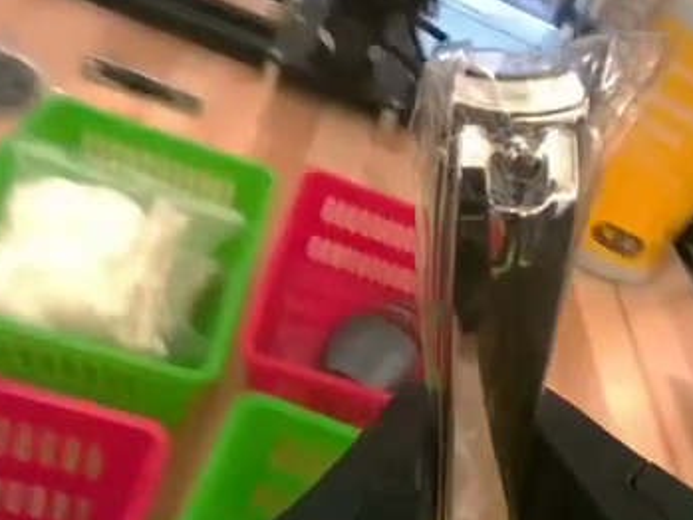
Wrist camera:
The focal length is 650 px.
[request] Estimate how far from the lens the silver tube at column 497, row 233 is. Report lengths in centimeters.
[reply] 6.7 cm
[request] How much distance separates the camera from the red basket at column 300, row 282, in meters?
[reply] 0.370 m
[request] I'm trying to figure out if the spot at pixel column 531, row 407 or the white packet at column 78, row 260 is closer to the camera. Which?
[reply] the spot at pixel column 531, row 407
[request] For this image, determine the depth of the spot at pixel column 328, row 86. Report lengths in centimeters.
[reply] 57.5 cm
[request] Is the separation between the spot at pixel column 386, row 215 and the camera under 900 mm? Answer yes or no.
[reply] yes
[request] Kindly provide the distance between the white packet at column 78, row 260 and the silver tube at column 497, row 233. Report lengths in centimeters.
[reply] 22.5 cm
